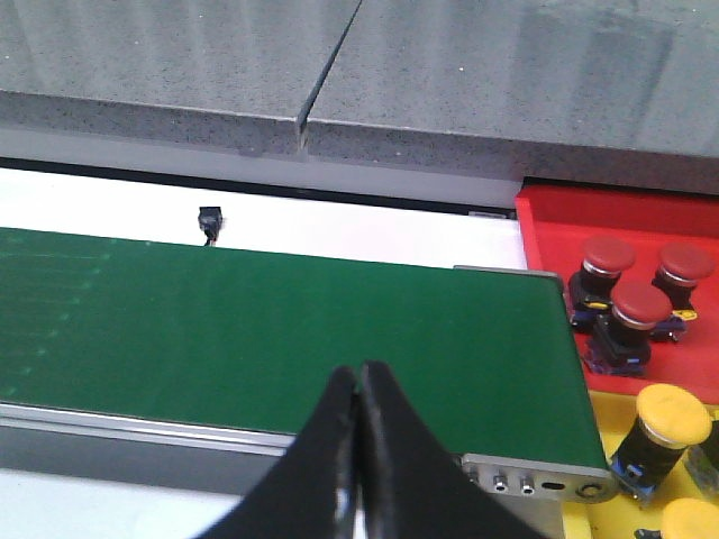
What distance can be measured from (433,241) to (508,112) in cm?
14.9

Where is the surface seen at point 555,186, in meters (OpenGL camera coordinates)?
(0.196, 0.069, -0.546)

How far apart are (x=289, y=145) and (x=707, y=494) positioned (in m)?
0.428

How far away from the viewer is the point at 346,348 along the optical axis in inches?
13.54

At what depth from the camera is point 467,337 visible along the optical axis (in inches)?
13.95

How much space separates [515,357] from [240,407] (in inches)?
6.58

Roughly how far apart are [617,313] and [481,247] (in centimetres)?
17.6

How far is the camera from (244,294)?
0.377 meters

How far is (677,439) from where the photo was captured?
0.976 feet

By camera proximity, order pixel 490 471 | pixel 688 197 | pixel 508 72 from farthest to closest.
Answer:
1. pixel 508 72
2. pixel 688 197
3. pixel 490 471

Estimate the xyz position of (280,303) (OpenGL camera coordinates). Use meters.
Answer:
(-0.051, -0.032, -0.371)

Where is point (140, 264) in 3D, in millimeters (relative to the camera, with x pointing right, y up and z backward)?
(-153, -6, -397)

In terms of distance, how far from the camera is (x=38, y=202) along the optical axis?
22.31 inches

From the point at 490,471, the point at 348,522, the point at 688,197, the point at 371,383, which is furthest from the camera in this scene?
the point at 688,197

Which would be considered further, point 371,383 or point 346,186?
point 346,186

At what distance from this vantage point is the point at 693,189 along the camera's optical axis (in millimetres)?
518

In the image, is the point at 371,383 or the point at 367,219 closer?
the point at 371,383

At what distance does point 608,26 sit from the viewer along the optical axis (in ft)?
2.551

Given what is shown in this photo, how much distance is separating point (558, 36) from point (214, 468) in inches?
26.96

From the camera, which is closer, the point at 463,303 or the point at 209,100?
the point at 463,303

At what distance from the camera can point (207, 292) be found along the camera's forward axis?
1.239ft

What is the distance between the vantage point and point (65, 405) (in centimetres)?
30.7

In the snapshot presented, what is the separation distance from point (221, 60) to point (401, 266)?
36.8cm
